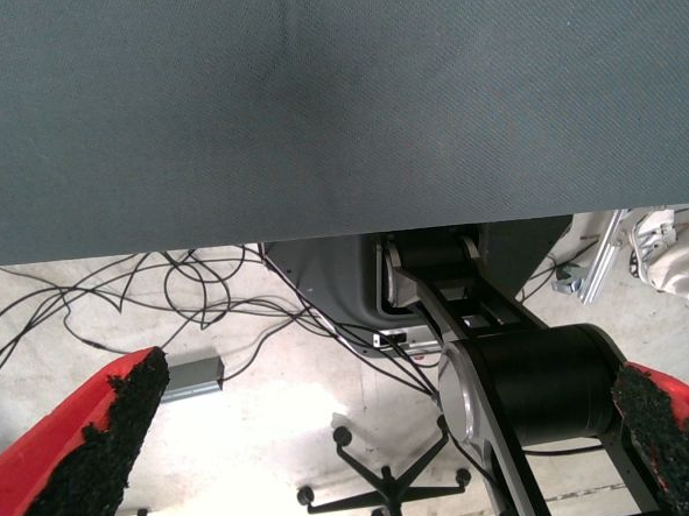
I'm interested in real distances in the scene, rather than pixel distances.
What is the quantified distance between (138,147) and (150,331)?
48.61 inches

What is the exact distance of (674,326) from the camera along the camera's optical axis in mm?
1542

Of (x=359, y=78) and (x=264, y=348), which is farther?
(x=264, y=348)

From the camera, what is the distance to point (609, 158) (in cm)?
16.6

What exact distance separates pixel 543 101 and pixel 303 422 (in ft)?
5.04

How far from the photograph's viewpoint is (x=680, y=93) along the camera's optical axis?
15.6cm

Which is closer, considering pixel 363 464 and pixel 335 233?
pixel 335 233

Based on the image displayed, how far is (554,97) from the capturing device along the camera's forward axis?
0.15 m

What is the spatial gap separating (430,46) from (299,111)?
0.04m

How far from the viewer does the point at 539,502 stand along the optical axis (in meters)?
0.36

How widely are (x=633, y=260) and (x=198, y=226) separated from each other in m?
1.47

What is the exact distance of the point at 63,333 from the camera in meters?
1.22

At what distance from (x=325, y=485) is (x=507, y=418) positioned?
5.115ft

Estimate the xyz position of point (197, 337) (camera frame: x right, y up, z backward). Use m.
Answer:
(-0.417, -0.225, -1.286)

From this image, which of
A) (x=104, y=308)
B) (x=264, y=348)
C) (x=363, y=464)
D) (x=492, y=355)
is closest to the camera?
(x=492, y=355)

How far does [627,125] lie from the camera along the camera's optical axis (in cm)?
15.9

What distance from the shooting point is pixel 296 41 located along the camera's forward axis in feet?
0.43

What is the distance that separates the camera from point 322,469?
170.8 cm

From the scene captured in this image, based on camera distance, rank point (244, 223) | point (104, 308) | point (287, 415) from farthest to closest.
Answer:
point (287, 415)
point (104, 308)
point (244, 223)

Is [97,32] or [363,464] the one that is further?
[363,464]

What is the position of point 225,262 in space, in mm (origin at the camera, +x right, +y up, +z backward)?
(-305, -12, -1166)

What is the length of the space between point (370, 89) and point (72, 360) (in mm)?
1415

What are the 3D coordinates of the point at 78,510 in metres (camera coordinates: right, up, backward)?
(-0.039, -0.037, -0.065)
